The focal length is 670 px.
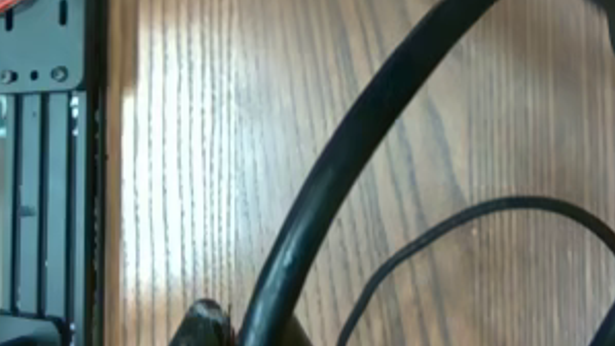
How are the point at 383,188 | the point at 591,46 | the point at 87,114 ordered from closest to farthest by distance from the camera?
the point at 591,46 < the point at 383,188 < the point at 87,114

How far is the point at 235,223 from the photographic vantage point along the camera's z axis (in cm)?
36.0

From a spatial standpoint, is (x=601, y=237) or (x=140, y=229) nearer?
(x=601, y=237)

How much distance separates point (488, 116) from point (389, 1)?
0.242ft

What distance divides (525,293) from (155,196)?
0.646ft

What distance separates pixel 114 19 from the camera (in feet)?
1.257

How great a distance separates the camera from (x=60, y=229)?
1.227 ft

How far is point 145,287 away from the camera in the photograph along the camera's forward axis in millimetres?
380

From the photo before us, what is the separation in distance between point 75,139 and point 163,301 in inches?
4.12

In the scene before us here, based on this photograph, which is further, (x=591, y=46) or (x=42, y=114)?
(x=42, y=114)

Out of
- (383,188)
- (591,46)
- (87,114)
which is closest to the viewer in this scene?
(591,46)

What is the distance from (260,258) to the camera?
13.98 inches

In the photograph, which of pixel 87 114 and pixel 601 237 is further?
pixel 87 114

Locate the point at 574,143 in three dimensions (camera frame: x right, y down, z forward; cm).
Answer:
(11.7, -1.4, 30.4)

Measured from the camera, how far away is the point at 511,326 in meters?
0.316

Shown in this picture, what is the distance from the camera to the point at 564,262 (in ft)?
1.008

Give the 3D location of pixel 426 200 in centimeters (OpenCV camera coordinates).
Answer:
(5.6, 1.2, 32.7)

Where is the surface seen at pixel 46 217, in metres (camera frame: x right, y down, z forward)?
(-0.152, 0.026, 0.383)

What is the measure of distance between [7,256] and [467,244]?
0.849 feet

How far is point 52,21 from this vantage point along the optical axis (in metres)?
0.365

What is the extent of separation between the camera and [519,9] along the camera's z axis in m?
0.310

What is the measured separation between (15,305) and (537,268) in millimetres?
285

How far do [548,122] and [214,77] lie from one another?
170mm
